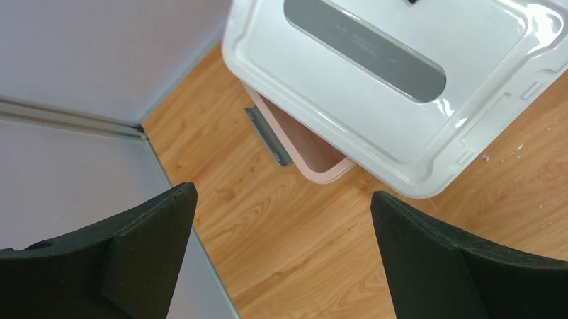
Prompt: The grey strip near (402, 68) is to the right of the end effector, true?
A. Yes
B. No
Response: A.

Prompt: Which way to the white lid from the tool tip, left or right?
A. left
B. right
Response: B.

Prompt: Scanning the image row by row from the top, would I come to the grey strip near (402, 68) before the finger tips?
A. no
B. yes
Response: B.

